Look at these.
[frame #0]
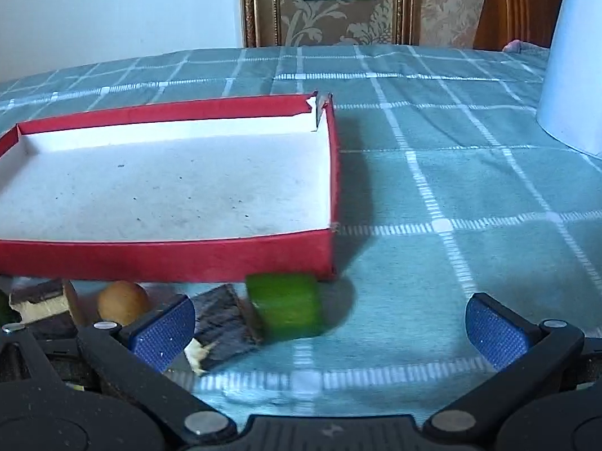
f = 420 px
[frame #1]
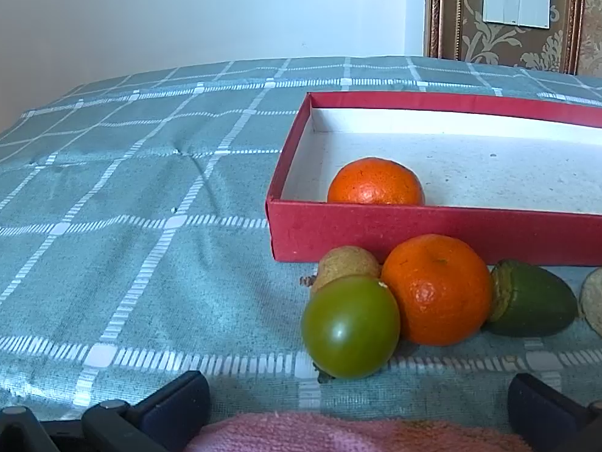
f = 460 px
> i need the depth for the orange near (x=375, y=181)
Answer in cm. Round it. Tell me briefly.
Depth: 20 cm.
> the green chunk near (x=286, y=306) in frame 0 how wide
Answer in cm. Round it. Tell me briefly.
It's about 3 cm across.
